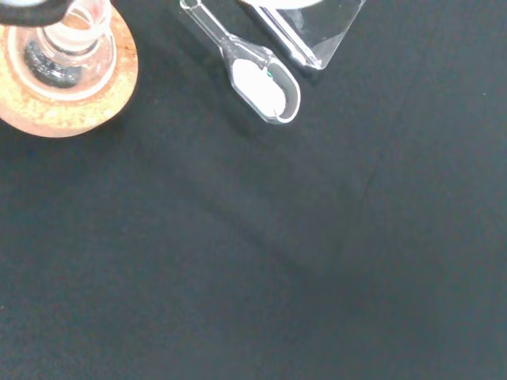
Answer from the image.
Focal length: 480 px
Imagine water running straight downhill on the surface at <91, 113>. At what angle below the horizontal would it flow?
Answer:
4°
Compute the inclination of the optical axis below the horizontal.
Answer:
55°
